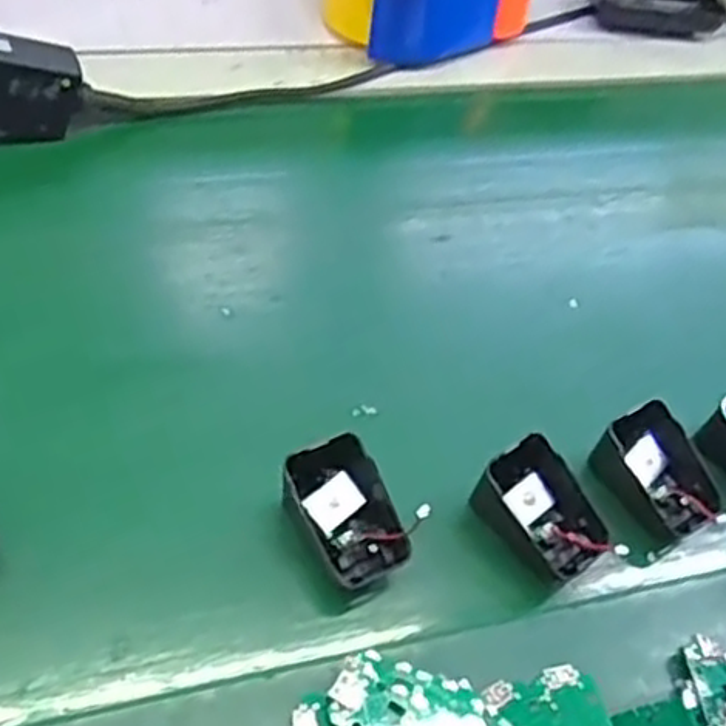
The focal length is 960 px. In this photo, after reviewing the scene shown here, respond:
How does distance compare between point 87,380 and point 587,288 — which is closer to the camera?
point 87,380

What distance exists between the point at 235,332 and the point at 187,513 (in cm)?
11.1

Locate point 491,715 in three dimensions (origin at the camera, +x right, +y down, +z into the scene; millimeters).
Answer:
(56, 153, 409)

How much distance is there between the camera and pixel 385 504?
461mm

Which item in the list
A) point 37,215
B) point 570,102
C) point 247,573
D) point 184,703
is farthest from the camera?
point 570,102

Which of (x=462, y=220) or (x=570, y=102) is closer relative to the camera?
(x=462, y=220)

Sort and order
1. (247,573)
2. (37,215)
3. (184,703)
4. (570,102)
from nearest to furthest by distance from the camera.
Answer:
(184,703), (247,573), (37,215), (570,102)

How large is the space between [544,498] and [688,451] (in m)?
0.089

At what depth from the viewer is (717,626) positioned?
0.475 metres

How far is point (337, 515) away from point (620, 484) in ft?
0.507

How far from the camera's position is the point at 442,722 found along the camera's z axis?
39.9 cm

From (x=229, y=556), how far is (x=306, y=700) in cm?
15.1

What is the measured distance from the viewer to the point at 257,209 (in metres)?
0.606

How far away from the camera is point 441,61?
732mm

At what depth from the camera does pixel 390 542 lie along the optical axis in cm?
45.5

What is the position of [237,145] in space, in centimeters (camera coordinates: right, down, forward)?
(-8.3, -14.2, 63.5)

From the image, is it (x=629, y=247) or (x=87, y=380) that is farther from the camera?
(x=629, y=247)

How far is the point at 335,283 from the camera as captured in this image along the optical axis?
581 millimetres

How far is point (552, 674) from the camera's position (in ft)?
1.422

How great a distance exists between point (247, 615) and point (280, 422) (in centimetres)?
11.2

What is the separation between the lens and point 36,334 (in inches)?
21.52

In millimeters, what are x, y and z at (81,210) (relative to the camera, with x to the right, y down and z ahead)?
(-178, -96, 603)

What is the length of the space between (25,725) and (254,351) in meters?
0.255
